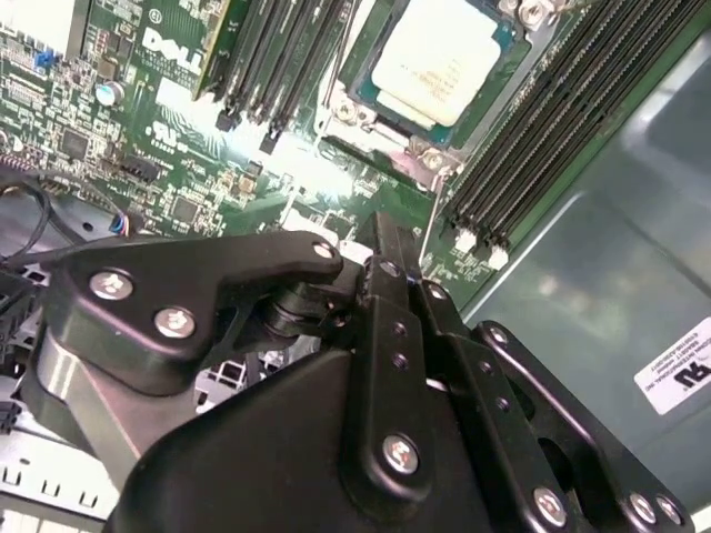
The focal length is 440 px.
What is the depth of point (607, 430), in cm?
10.2
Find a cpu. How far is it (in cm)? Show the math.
Pixel: (436, 61)
Endpoints: (392, 33), (480, 86)
Apparent size = √((480 − 392)² + (86 − 33)²) = 103 px
True size ≈ 4.3 cm
Depth = focal length × true size ÷ apparent size = 440 × 4.3 ÷ 103 = 18.4 cm
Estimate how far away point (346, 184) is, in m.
0.221
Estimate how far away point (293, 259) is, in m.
0.108
